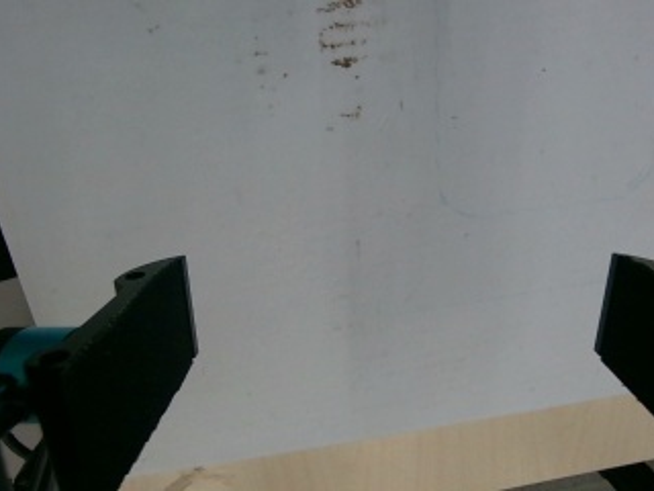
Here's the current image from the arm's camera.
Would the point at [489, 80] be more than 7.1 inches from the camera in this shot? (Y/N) Y
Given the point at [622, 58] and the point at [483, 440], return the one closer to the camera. The point at [622, 58]
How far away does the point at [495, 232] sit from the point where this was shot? 13.5 inches
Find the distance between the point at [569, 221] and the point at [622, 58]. 4.9 inches
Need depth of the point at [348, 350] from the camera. 14.3 inches
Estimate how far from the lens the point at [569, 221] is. 13.7 inches
